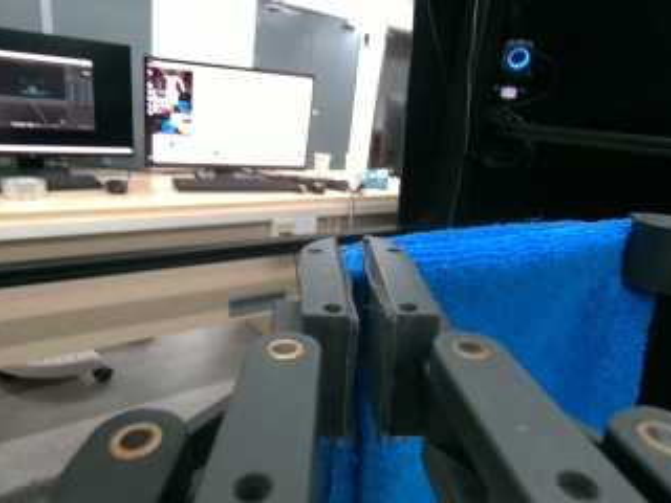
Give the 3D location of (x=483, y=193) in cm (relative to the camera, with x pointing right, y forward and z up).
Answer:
(45.9, 145.8, 18.1)

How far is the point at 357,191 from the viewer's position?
170.4 cm

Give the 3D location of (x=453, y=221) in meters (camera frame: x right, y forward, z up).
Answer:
(0.358, 1.418, 0.093)

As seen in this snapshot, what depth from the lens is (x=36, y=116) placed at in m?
1.318

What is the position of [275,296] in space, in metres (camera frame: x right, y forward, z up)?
(-0.211, 1.575, -0.157)

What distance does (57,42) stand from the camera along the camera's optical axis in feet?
4.252

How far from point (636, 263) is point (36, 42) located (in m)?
1.597

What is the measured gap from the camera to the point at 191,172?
1.633m

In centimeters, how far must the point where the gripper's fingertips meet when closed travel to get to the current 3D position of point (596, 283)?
11.3

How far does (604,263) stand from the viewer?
17.3cm

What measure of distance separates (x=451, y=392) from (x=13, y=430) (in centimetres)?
171.4

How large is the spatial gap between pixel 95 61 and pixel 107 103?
128 mm

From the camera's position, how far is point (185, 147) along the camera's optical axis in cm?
157.4

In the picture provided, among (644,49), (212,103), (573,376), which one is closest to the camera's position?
(573,376)

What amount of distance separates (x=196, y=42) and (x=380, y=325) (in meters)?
4.265

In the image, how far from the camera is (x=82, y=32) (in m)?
1.509

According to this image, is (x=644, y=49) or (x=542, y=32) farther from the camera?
(x=542, y=32)

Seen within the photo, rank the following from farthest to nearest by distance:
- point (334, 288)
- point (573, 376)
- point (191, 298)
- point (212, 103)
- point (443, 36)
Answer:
point (212, 103)
point (191, 298)
point (443, 36)
point (573, 376)
point (334, 288)

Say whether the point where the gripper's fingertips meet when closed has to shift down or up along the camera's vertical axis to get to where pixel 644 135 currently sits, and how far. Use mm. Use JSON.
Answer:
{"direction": "up", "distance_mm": 274}

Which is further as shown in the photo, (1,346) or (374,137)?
(374,137)

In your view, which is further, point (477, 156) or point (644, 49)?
point (477, 156)

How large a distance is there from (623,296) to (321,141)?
4.774 metres

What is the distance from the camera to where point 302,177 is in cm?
179.6

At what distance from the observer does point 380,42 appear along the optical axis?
483.6 cm

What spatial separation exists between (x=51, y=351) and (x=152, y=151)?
719 mm

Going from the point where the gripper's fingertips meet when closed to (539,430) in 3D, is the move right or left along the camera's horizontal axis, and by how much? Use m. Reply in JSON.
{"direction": "right", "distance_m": 0.022}

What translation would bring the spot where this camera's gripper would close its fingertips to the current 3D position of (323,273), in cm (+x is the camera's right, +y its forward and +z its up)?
(-0.4, -1.8, 0.3)
